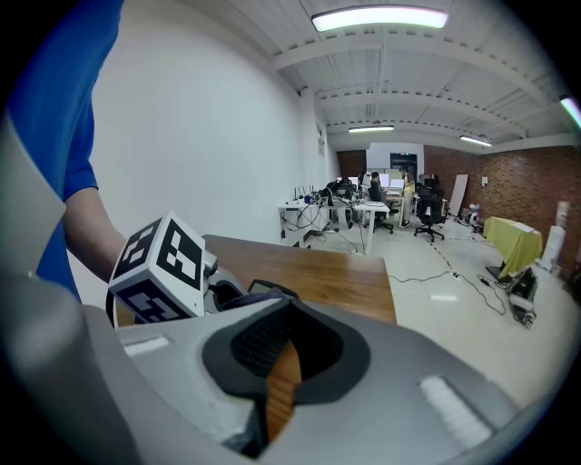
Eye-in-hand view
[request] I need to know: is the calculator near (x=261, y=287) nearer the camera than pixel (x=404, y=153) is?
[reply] yes
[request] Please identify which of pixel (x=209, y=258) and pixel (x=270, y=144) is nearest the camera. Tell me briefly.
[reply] The closer one is pixel (x=209, y=258).
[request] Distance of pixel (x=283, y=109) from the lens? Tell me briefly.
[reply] I'd say 5.1 ft.
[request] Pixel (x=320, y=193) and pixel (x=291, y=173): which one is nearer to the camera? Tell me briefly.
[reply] That's pixel (x=320, y=193).
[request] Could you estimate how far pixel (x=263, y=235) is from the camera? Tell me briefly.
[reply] Maybe 4.8 ft.
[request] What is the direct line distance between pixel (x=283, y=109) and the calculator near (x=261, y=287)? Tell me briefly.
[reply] Roughly 7.5 ft.
